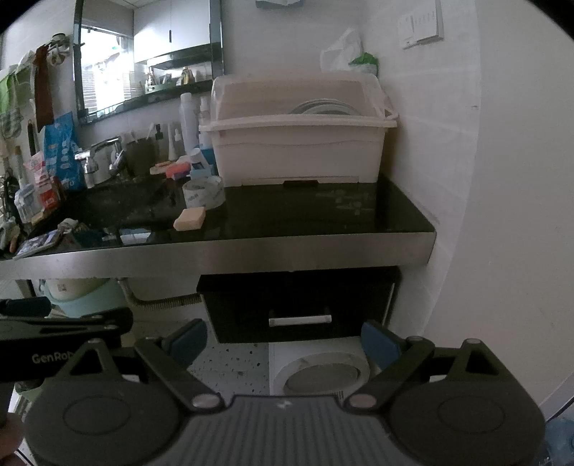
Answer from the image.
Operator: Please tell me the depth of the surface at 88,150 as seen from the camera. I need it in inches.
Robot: 21.4 in
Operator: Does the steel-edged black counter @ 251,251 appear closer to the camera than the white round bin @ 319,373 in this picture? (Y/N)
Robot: Y
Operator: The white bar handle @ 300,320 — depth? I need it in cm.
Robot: 59.2 cm
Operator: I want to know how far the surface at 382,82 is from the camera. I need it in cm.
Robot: 53.3 cm
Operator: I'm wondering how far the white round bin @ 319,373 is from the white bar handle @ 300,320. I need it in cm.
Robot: 24.0 cm
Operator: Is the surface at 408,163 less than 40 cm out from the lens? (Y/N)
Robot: N
